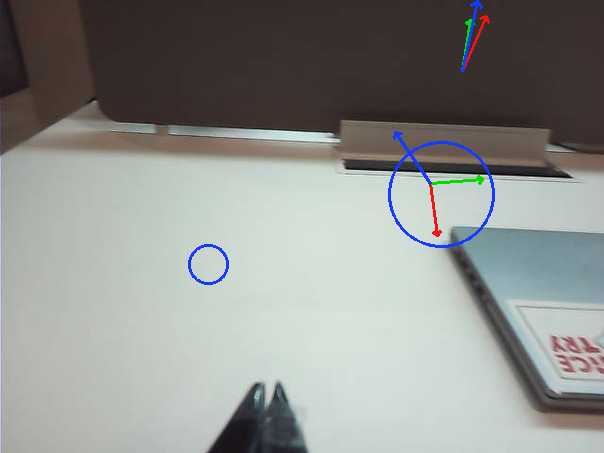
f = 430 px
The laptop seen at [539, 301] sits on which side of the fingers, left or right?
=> right
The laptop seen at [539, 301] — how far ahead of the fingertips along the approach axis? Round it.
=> 22 centimeters
